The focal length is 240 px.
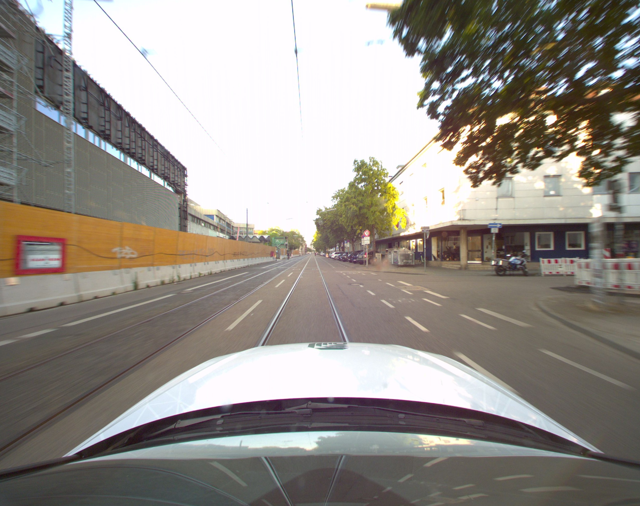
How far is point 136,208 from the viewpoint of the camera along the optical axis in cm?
3176

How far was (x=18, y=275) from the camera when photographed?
22.0 ft

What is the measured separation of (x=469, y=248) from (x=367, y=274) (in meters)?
10.1

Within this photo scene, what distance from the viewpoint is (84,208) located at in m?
23.1

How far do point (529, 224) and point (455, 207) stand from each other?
507 cm

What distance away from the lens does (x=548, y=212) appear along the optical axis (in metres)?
17.2

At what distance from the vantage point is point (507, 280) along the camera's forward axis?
1211cm

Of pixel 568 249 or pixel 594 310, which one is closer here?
pixel 594 310

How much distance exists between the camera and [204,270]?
58.7ft

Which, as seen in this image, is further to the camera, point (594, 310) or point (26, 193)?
point (26, 193)

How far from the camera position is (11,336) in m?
4.65

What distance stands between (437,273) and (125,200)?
3566cm

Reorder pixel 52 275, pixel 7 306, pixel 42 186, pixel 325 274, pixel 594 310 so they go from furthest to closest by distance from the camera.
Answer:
pixel 42 186 → pixel 325 274 → pixel 52 275 → pixel 7 306 → pixel 594 310

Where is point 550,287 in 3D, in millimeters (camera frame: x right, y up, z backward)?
(9381, -1453, -9932)

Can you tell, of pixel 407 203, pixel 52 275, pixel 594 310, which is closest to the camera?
pixel 594 310

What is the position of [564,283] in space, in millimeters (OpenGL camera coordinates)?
(10826, -1428, -10800)

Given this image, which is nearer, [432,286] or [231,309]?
[231,309]

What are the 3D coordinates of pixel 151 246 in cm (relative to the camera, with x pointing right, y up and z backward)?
(-881, 24, -1223)

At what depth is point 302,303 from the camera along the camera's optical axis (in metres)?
7.10

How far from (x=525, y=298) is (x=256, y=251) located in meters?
31.5

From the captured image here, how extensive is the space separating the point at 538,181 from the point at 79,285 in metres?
26.4

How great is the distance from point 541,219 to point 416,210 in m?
10.8

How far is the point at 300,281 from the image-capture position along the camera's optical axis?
42.0ft
